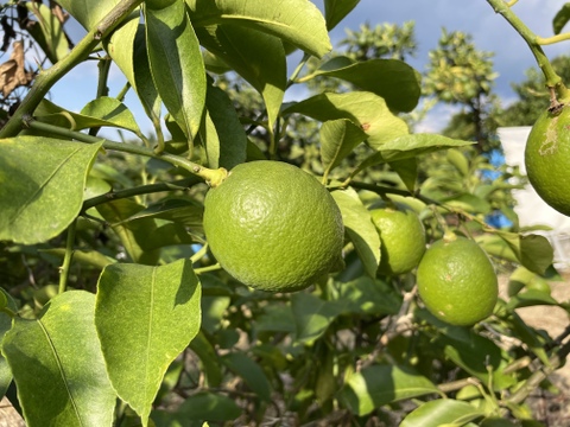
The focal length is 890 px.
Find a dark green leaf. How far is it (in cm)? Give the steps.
Pixel: (379, 80)
Opposite edges: (323, 64), (420, 91)
Span in the image = sqrt((420 - 323)^2 + (91 - 64)^2) = 101 px
True span ≈ 6.1 cm
Depth = focal length * true span / span in the image = 890 * 6.1 / 101 = 53.8 cm
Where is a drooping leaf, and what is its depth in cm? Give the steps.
Pixel: (355, 113)
Opposite edges: (286, 107), (407, 129)
Span in the image = sqrt((407 - 286)^2 + (129 - 107)^2) = 123 px
True span ≈ 7.2 cm
Depth = focal length * true span / span in the image = 890 * 7.2 / 123 = 52.1 cm
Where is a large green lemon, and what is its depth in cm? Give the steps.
Pixel: (273, 227)
Opposite edges: (208, 191), (339, 260)
Span in the image = sqrt((339 - 208)^2 + (260 - 191)^2) = 148 px
True span ≈ 7.0 cm
Depth = focal length * true span / span in the image = 890 * 7.0 / 148 = 42.1 cm
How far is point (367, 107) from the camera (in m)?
0.516
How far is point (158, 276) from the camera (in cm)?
41.7
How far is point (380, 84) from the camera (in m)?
0.534
